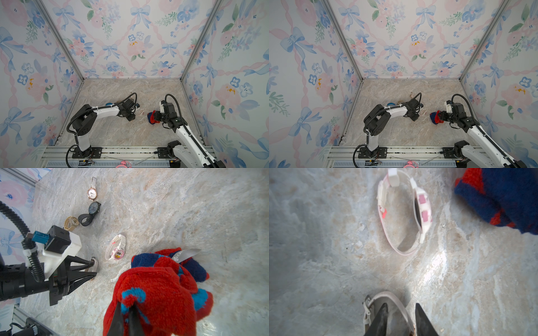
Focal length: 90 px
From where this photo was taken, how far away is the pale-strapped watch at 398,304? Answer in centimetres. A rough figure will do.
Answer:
10 cm
